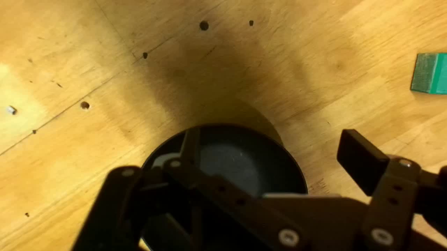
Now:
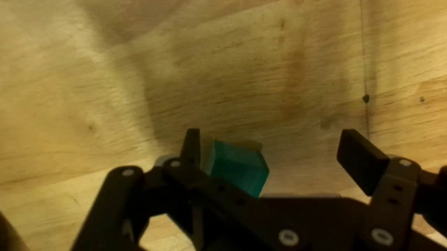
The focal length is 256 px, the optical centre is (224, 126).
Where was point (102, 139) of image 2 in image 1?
[345, 73]
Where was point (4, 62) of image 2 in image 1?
[289, 36]
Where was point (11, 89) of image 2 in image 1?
[292, 53]
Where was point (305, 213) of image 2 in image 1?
on the gripper
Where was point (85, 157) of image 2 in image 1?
[335, 88]
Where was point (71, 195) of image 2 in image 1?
[326, 119]
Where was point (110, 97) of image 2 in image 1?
[350, 41]
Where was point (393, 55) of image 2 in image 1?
out of view
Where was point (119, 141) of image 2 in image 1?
[356, 71]
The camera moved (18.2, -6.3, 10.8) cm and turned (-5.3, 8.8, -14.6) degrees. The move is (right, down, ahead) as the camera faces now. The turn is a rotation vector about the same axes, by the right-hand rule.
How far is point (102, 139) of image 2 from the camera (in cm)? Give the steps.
Same point in image 1: (345, 73)
Lens distortion: small
Without the rotation = (345, 73) rotated by (5.3, -8.8, 14.6) degrees = (314, 78)
Disparity in x = 314 - 102 = 212 px
Pixels from centre = 314 - 224 = 90 px
Depth = (focal length * move right - pixels from centre * move ahead) / disparity = (256 * 18.2 - 90 * 10.8) / 212 = (4659.2 - 972) / 212 = 3687.2 / 212 = 17.4 cm
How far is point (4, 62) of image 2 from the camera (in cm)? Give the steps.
Same point in image 1: (289, 36)
Lens distortion: small
Without the rotation = (289, 36) rotated by (5.3, -8.8, 14.6) degrees = (274, 27)
Disparity in x = 274 - 4 = 270 px
Pixels from centre = 274 - 224 = 50 px
Depth = (focal length * move right - pixels from centre * move ahead) / disparity = (256 * 18.2 - 50 * 10.8) / 270 = (4659.2 - 540) / 270 = 4119.2 / 270 = 15.3 cm
